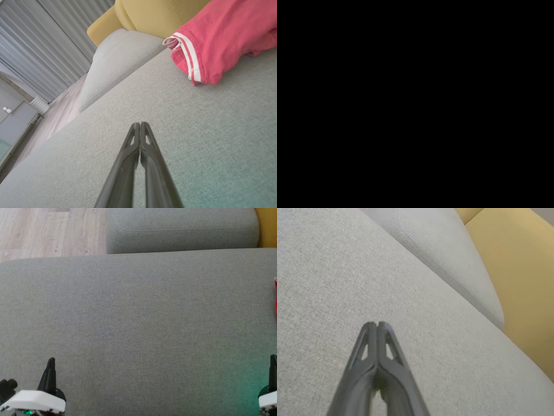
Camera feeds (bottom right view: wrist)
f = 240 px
Of point (289, 372) and point (527, 256), which is a longer way from the camera? Answer in JSON.
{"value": "point (527, 256)"}
How far is point (288, 394) to point (327, 323)? Use m. Answer in JSON.
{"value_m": 0.067}
Point (320, 378) closer than 0.08 meters to the lens? Answer in JSON.
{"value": false}
How far is point (327, 323) from me, looking through this camera? Use m. Answer in JSON.
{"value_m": 0.193}
I want to know how far point (498, 234) is from point (289, 372). Use m. Answer in JSON.
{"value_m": 1.430}
